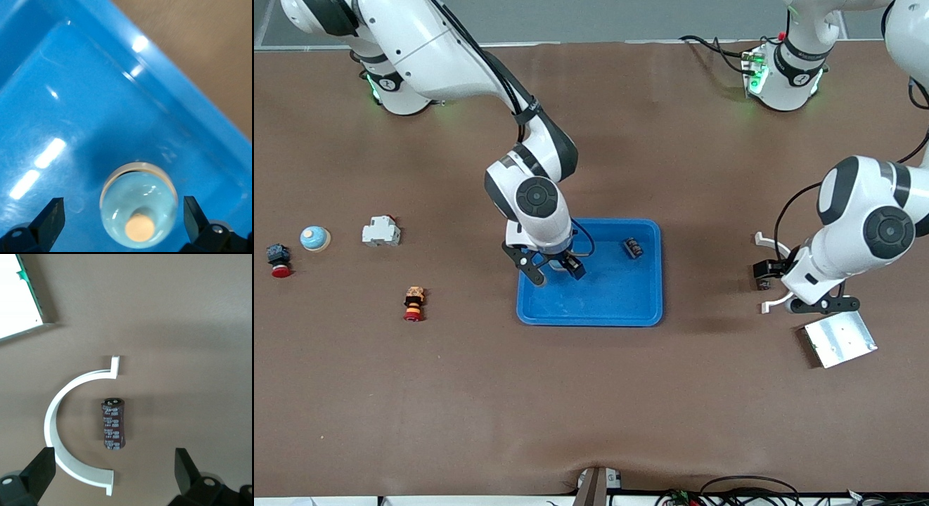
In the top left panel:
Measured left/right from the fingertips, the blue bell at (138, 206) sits 1.2 cm to the right.
